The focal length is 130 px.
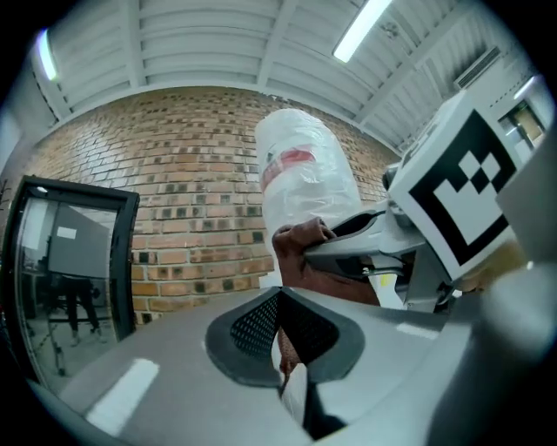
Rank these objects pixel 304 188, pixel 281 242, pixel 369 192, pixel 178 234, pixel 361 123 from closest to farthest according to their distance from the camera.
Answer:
pixel 281 242
pixel 304 188
pixel 178 234
pixel 369 192
pixel 361 123

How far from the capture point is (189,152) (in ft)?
1.865

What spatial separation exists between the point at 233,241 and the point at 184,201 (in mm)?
281

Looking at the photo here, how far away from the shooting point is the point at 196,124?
638mm

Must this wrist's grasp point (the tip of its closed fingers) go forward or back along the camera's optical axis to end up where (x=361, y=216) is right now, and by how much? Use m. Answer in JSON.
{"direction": "forward", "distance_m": 0.022}

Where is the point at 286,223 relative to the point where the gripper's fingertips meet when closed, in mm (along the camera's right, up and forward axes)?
(9, 54, 128)

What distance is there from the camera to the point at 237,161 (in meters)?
0.641

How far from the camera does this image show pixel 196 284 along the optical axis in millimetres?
420

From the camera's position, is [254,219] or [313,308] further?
[254,219]

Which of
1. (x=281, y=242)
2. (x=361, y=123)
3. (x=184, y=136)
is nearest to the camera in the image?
(x=281, y=242)

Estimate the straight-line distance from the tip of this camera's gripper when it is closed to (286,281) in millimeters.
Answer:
53

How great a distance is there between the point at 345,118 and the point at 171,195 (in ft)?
7.277

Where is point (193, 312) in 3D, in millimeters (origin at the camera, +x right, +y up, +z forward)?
(-50, -53, 62)

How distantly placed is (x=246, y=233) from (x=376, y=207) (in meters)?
0.490

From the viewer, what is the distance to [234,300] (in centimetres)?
8.1

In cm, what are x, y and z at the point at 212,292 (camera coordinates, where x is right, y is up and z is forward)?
(-24.2, -25.7, 43.1)

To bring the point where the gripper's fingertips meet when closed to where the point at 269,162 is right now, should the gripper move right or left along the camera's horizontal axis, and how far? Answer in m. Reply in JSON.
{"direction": "left", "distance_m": 0.029}

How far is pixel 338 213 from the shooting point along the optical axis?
8.79 inches

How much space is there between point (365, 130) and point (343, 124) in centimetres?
65.0

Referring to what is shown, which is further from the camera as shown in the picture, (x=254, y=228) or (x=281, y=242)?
(x=254, y=228)

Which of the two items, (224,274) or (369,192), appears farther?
(369,192)

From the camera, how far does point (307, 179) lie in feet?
0.779

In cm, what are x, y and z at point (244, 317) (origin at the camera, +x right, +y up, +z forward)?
(-1.8, -5.2, 6.3)

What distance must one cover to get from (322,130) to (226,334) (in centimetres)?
41.4

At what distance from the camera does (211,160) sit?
59.5cm

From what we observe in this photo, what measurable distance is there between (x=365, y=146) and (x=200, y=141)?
1.754 metres

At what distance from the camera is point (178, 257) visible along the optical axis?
0.427m
